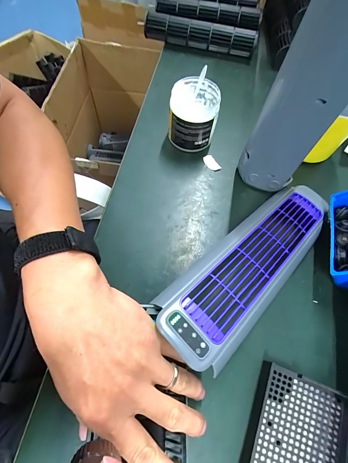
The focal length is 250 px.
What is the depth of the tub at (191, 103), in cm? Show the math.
Endpoints: (205, 64), (192, 152)
Physical span ≈ 14.0 cm
Span in the image = √((205 - 192)² + (152 - 64)²) = 89 px
Depth = focal length × physical span / span in the image = 250 × 14.0 / 89 = 39.3 cm
